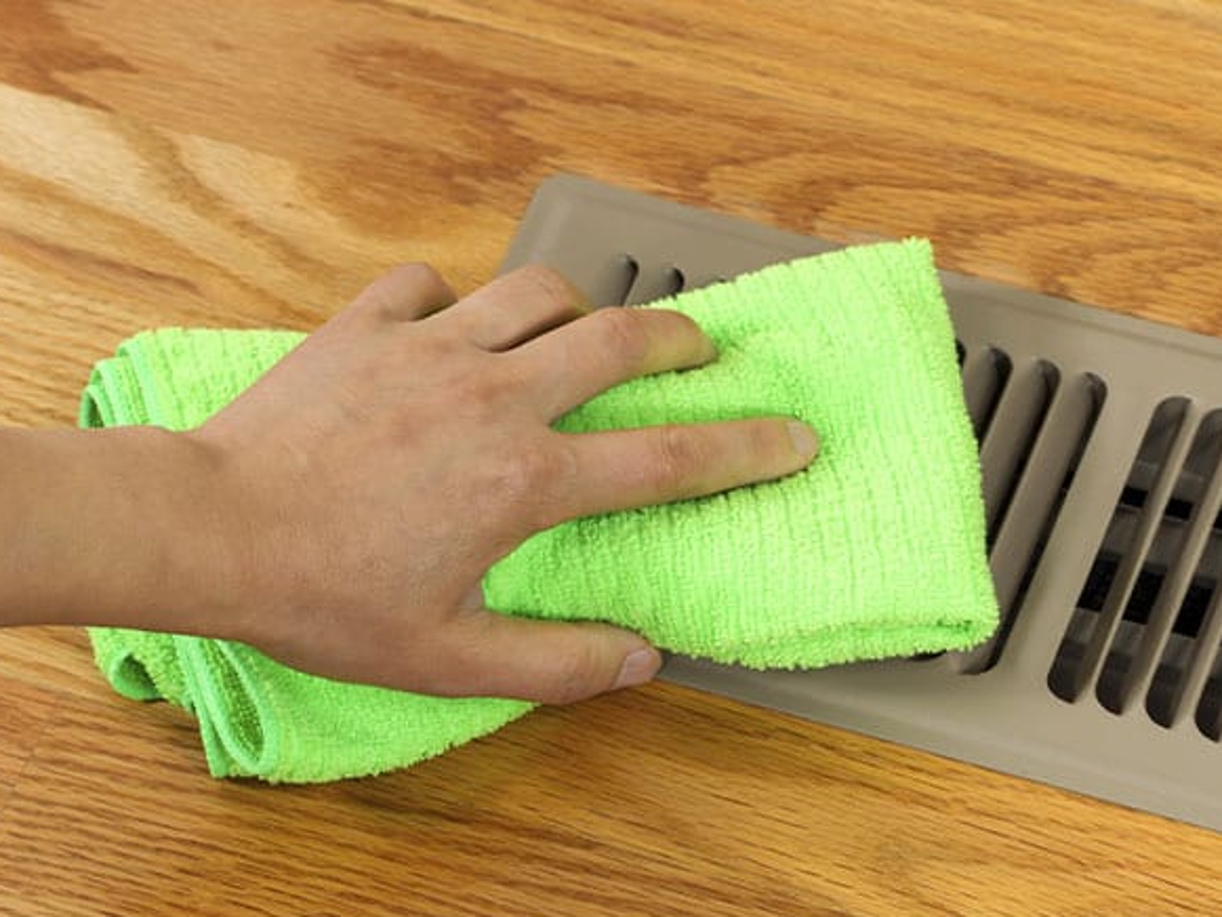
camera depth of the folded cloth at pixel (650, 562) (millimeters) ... 721
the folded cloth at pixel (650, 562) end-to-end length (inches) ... 10
